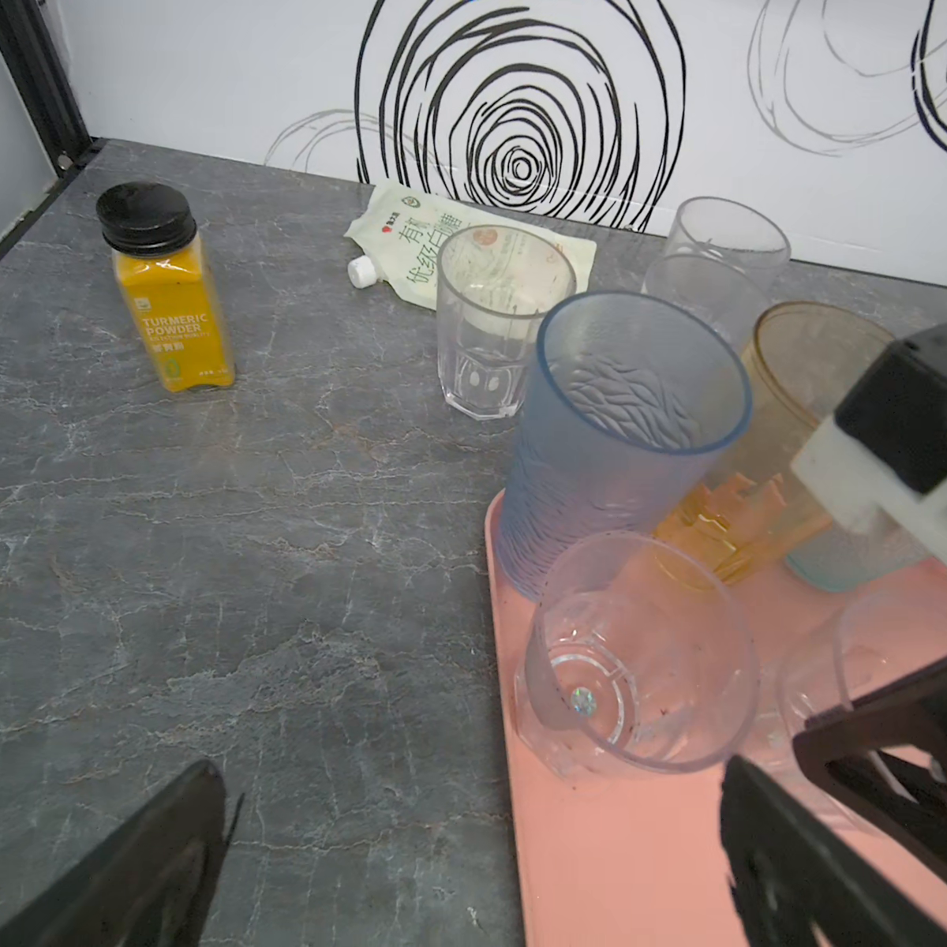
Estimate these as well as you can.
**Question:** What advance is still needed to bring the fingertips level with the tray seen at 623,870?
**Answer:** 0.073 m

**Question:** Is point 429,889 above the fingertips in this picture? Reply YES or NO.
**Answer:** NO

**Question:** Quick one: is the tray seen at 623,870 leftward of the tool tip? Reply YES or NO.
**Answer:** NO

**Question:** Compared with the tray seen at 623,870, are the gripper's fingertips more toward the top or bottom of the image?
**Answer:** top

